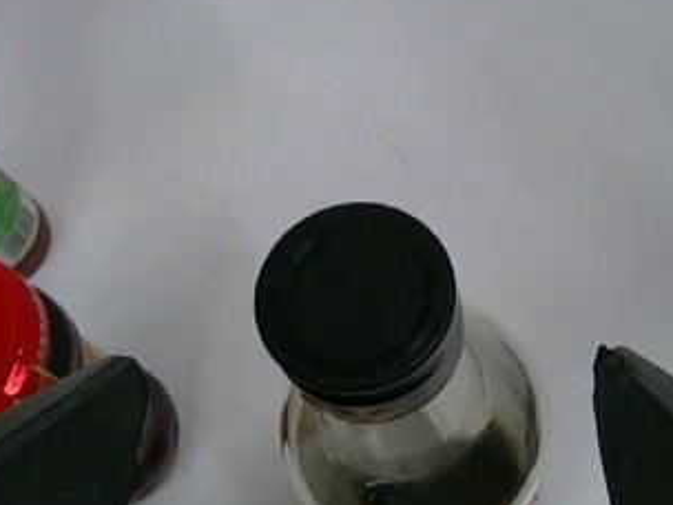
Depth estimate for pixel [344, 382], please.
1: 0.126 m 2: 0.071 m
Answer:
1
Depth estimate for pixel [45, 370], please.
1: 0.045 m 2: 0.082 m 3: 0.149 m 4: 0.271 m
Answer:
4
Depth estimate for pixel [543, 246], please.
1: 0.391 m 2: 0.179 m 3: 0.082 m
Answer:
1
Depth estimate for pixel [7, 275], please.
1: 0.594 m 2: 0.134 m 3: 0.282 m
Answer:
3
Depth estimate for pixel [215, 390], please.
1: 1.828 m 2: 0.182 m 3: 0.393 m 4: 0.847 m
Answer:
3
